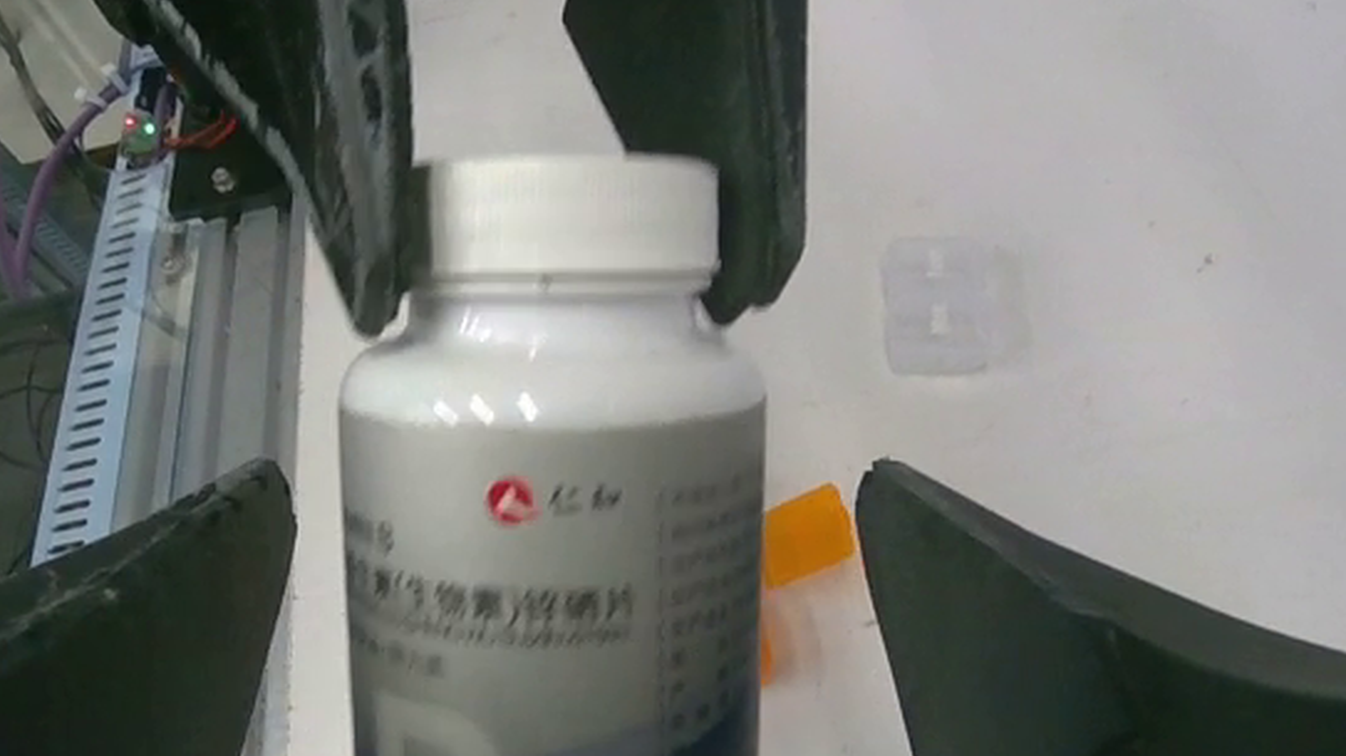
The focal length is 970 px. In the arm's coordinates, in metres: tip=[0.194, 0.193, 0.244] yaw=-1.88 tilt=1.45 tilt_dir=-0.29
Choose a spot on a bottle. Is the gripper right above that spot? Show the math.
Bottle: at (551, 442)
Going straight down, the gripper lands at: (576, 482)
Error right in the image ≈ 0.009 m, after correcting for the viewing angle (in raw pixels, the point is left of the landing spot)
Error up in the image ≈ -0.024 m, after correcting for the viewing angle (in raw pixels, the point is above the landing spot)
Image right, in the arm's axes = (cos(yaw), sin(yaw)) = (cos(-1.88), sin(-1.88)) = (-0.304, -0.953)
Image up, in the arm's axes = (-sin(yaw), cos(yaw)) = (0.953, -0.304)
Move = error right · image right + error up · image up = 0.009 · (-0.304, -0.953) + (-0.024) · (0.953, -0.304) = (-0.026, -0.001) m
Goal = tip + move = (0.194, 0.193) + (-0.026, -0.001) = (0.168, 0.192) m
Distance to move = √((-0.026)² + (-0.001)²) = 0.026 m
Lined up (within 0.02 m)? 0.026 ≥ 0.02, so no
